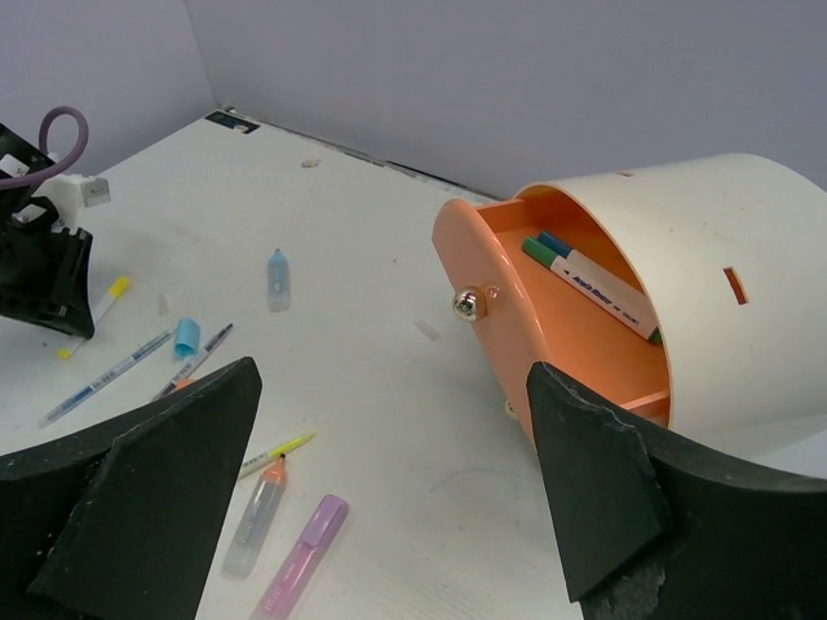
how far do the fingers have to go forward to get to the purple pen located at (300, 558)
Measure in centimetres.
2.3 centimetres
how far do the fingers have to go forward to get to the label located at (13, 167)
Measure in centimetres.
26.6 centimetres
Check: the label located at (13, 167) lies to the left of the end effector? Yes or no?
yes
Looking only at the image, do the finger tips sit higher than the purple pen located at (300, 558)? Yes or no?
yes
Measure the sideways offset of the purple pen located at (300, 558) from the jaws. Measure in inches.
3.4 inches left
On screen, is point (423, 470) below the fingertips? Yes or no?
yes
